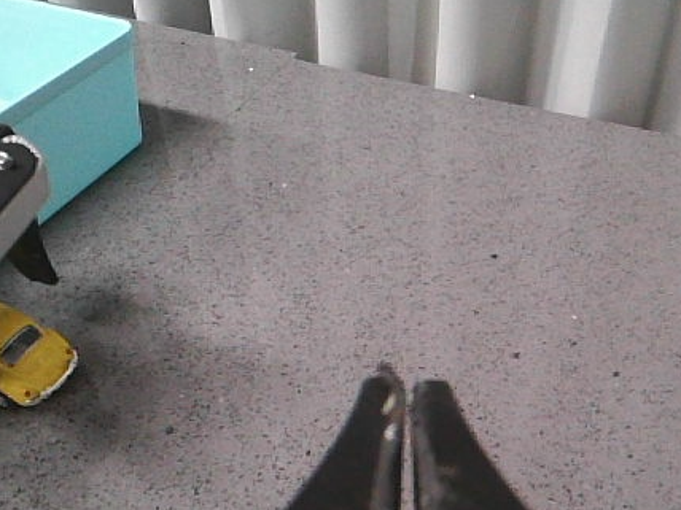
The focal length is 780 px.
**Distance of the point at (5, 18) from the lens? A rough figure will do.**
From the viewpoint of this photo, the point at (5, 18) is 637 millimeters away.

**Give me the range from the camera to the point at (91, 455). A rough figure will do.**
The range from the camera to the point at (91, 455) is 434 millimeters.

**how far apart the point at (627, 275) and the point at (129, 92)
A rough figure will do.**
The direct distance between the point at (627, 275) and the point at (129, 92) works out to 395 millimeters.

